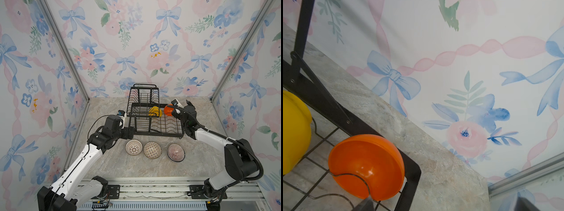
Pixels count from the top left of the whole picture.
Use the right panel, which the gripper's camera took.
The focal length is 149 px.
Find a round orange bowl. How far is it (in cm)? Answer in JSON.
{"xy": [366, 163], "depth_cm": 24.0}
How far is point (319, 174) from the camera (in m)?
0.229
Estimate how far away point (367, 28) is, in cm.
33.0
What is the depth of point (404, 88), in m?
0.400
